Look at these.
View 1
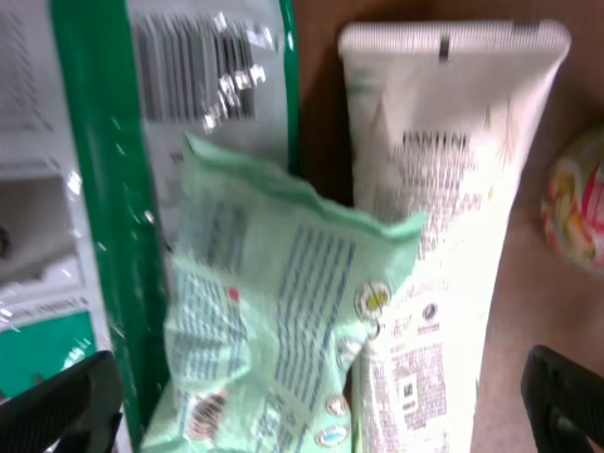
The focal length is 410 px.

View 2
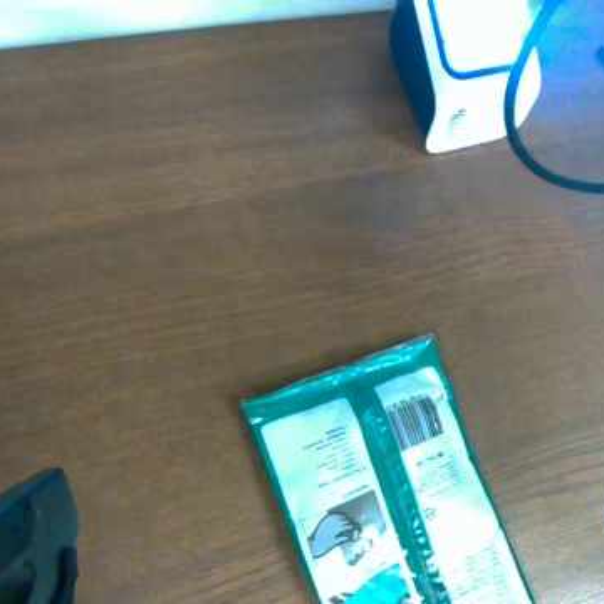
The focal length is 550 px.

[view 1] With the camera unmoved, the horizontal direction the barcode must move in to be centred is right.
